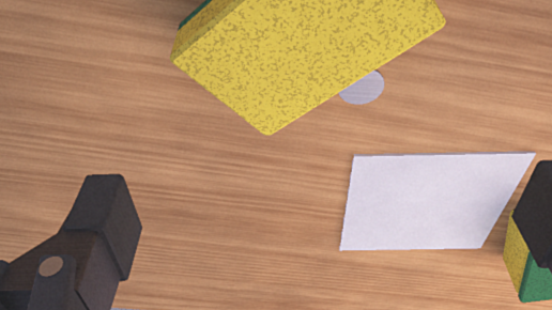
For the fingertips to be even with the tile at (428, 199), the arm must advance 11.7 cm.
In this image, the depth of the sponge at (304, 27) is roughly 17.1 cm.
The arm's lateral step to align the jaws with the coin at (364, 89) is 3.3 cm right.
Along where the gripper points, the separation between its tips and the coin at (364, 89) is 11.0 cm.
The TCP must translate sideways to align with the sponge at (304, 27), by 0.2 cm left.
